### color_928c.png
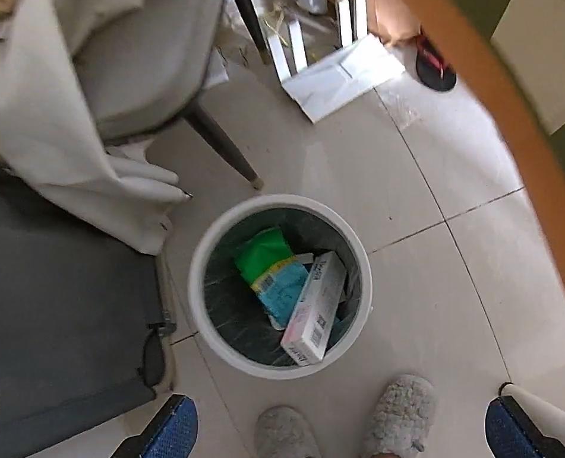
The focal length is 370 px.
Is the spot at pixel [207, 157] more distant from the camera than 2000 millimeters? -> no
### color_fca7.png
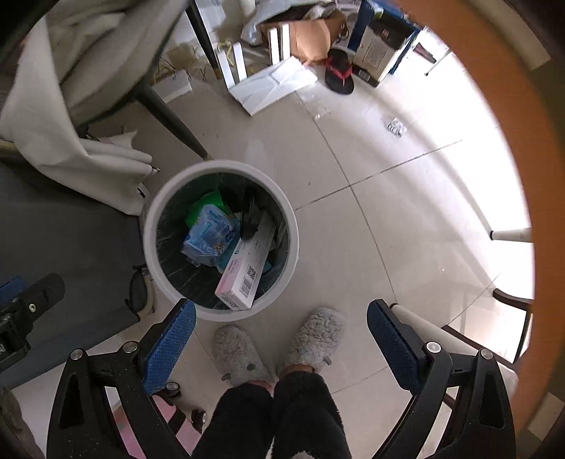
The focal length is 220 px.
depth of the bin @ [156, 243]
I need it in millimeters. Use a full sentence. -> Seen from the camera, the bin @ [156, 243] lies at a depth of 317 millimeters.
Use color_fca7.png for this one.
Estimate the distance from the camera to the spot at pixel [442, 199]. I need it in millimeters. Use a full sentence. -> The distance from the camera to the spot at pixel [442, 199] is 513 millimeters.
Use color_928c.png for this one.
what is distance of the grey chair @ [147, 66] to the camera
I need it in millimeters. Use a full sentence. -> The grey chair @ [147, 66] is at a depth of 384 millimeters.
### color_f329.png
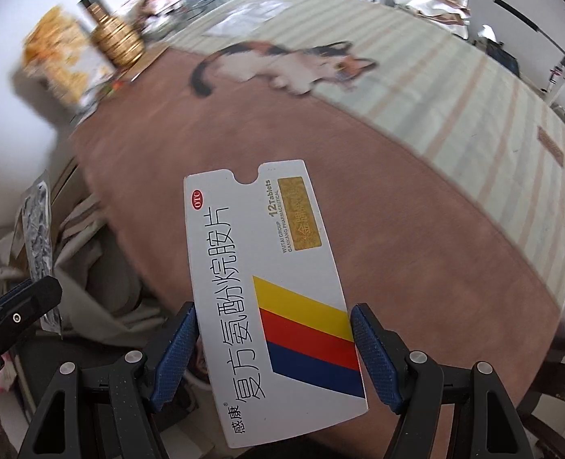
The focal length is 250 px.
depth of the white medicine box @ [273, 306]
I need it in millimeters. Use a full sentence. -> From the viewpoint of this photo, the white medicine box @ [273, 306] is 111 millimeters away.
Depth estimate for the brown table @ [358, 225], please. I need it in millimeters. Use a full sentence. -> In this image, the depth of the brown table @ [358, 225] is roughly 238 millimeters.
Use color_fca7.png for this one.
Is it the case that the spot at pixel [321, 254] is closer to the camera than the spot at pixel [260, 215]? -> no
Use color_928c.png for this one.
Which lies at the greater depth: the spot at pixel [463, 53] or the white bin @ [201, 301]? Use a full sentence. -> Between the spot at pixel [463, 53] and the white bin @ [201, 301], the one lying at greater depth is the white bin @ [201, 301].
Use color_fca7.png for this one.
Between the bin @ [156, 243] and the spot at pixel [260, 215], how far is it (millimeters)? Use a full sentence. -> The distance separating the spot at pixel [260, 215] and the bin @ [156, 243] is roughly 182 millimeters.
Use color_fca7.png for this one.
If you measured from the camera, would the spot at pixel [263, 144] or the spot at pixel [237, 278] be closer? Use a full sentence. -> In the comparison between the spot at pixel [263, 144] and the spot at pixel [237, 278], the closer to the camera is the spot at pixel [237, 278].
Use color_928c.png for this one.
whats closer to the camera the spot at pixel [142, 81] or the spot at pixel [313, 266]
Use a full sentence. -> Comparing the spot at pixel [142, 81] with the spot at pixel [313, 266], the nearer to the camera is the spot at pixel [142, 81].
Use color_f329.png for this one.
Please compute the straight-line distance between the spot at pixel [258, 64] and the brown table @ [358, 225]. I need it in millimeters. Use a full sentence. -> distance from the spot at pixel [258, 64] to the brown table @ [358, 225] is roughly 299 millimeters
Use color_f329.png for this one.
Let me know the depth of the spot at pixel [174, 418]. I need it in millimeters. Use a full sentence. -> The distance from the camera to the spot at pixel [174, 418] comes out to 656 millimeters.
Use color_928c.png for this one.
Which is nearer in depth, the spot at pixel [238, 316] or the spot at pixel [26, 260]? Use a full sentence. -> Comparing how far the spot at pixel [238, 316] and the spot at pixel [26, 260] are from the camera, the nearer is the spot at pixel [26, 260].
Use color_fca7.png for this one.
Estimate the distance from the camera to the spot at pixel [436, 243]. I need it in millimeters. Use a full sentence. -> Judging by eye, the spot at pixel [436, 243] is 514 millimeters from the camera.
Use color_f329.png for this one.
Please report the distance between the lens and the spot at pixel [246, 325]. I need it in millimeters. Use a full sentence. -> The depth of the spot at pixel [246, 325] is 106 millimeters.
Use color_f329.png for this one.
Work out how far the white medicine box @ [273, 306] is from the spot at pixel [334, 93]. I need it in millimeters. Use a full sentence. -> The distance separating the white medicine box @ [273, 306] and the spot at pixel [334, 93] is roughly 291 millimeters.
